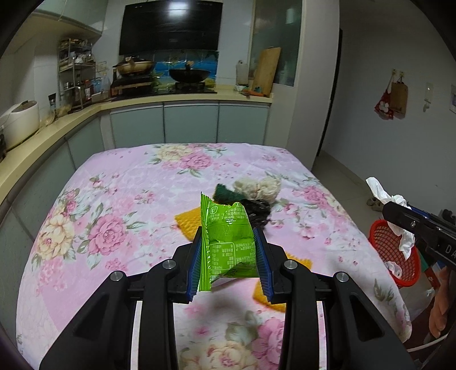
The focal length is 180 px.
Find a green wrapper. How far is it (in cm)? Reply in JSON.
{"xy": [228, 233], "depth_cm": 10.0}
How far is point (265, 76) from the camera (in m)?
1.082
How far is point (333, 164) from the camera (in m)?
2.158
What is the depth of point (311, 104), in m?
0.931
